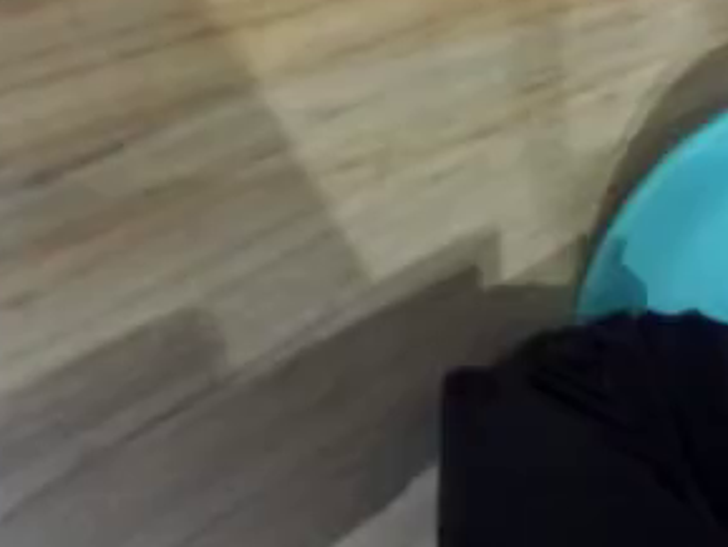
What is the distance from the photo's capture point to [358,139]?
14.3cm

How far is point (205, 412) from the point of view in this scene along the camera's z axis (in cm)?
13.9

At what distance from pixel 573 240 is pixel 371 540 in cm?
7.4

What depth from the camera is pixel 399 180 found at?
151 millimetres

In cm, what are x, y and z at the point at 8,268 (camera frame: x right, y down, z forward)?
(-4.2, -0.1, 11.2)

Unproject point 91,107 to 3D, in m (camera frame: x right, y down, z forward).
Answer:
(-0.033, -0.020, 0.113)

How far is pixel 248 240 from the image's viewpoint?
0.442 feet

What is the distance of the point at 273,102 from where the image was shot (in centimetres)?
13.0

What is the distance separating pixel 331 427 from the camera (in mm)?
159

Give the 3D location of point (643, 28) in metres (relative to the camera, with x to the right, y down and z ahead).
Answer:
(0.057, -0.050, 0.184)

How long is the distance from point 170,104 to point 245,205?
0.063 ft

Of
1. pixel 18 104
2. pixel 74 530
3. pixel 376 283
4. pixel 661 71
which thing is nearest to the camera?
pixel 18 104

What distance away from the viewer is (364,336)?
158 millimetres

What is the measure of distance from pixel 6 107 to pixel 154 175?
0.069ft

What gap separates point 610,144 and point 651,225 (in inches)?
0.76

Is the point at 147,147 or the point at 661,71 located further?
the point at 661,71

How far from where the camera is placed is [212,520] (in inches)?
5.81

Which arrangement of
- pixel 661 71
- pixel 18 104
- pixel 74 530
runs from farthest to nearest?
1. pixel 661 71
2. pixel 74 530
3. pixel 18 104

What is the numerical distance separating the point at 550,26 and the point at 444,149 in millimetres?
32

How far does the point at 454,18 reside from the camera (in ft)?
0.485

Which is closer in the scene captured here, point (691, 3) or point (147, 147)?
point (147, 147)

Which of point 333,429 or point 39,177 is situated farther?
point 333,429

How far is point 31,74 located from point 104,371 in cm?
4.1
